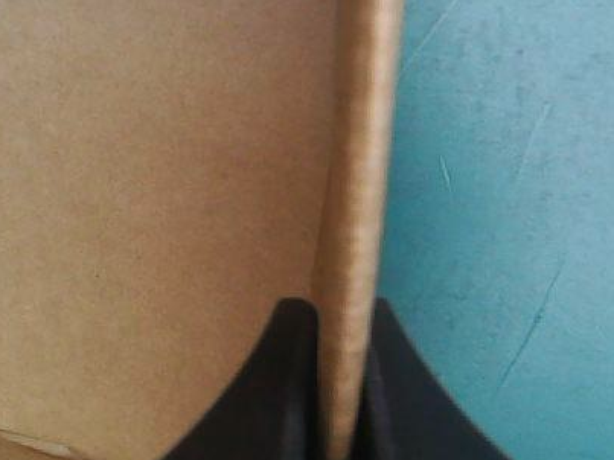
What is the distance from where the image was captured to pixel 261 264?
0.19 metres

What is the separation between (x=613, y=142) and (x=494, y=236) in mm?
45

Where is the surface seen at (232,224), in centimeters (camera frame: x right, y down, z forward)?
(-1.9, -0.1, 19.3)

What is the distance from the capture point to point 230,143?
188mm

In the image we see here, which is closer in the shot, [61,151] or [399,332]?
[399,332]

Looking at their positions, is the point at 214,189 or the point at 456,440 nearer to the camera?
the point at 456,440

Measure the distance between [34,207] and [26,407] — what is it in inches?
2.20

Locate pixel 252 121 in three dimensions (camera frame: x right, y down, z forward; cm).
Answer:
(-1.4, -2.7, 18.6)

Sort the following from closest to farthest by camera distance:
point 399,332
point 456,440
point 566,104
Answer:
point 456,440, point 399,332, point 566,104

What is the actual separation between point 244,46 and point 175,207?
45 millimetres

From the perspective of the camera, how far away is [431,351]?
0.794 feet

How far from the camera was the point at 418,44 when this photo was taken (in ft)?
0.74

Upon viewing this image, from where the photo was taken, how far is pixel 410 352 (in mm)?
102

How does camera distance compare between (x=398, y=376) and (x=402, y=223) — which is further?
(x=402, y=223)

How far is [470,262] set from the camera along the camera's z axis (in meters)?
0.23

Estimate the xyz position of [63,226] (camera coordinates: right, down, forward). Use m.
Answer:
(-0.063, -0.001, 0.198)

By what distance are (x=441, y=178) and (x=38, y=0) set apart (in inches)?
4.92

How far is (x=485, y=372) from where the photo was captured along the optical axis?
241 mm

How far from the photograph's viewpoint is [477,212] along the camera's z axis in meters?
0.23

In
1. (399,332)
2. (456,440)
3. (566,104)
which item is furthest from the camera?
(566,104)

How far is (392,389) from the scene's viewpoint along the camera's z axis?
93 millimetres

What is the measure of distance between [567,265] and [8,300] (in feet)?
0.53
